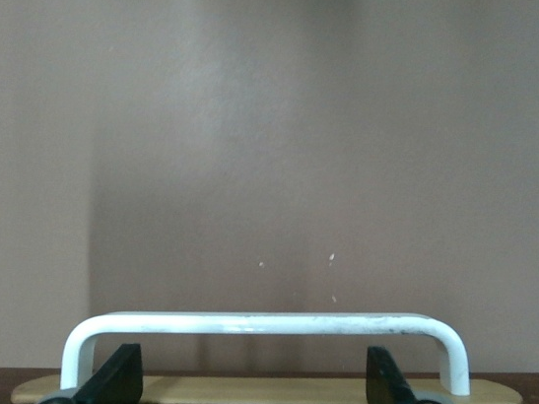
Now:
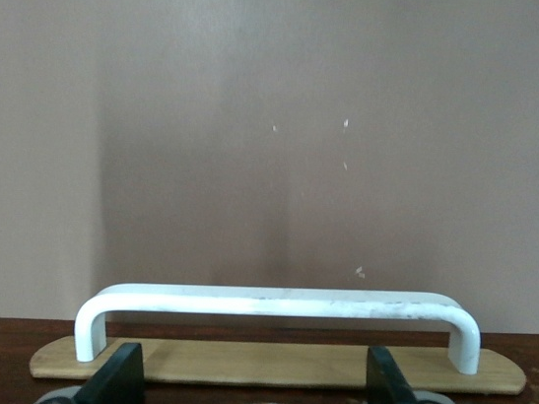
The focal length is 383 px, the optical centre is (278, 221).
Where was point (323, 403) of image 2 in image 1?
moved
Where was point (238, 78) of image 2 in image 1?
[223, 217]
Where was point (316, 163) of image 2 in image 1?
[304, 296]
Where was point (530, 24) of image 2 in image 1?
[499, 158]
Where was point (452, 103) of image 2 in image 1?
[435, 233]
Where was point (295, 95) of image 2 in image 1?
[279, 231]
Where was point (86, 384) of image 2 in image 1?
on the gripper
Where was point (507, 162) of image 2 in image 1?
[499, 287]
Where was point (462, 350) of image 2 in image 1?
moved
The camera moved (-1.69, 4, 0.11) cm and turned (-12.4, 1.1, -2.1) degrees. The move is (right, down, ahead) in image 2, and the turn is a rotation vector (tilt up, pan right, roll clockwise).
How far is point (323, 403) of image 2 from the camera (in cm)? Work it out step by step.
Same point in image 1: it moved, so can't triangulate
Depth ≈ 15.5 cm
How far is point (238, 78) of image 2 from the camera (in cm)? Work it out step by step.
Same point in image 1: (223, 217)
Lens distortion: small
Corrected for the turn = (223, 217) rotated by (12.4, -1.1, 2.1) degrees = (216, 130)
Shift in y = 130 − 78 = 52 px
Pixels from centre = 130 − 221 = -91 px
Depth = (focal length × move down − pixels from centre × move ahead) / shift = (383 × 4 − (-91) × 0.11) / 52 = (1532 − (-10.01)) / 52 = 1542.01 / 52 = 29.7 cm
